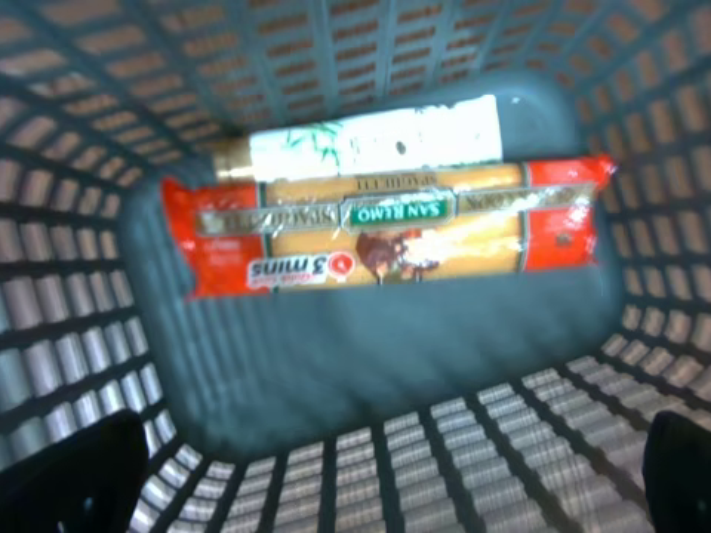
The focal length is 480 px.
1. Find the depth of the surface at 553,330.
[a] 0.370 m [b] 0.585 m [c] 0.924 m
[a]
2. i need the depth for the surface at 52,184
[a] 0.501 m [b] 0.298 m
[b]
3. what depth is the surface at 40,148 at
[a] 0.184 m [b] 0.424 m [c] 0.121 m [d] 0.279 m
[d]
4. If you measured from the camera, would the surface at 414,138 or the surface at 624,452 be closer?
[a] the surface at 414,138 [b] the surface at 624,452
[b]
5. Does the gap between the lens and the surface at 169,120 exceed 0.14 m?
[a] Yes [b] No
[a]
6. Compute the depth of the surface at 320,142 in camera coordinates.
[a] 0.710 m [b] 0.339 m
[b]
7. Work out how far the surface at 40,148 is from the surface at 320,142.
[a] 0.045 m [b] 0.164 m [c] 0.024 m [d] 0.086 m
[b]
